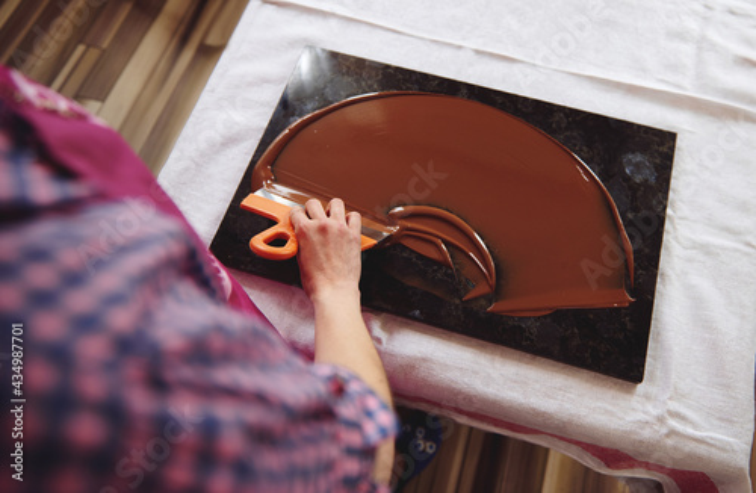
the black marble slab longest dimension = 18.8 in
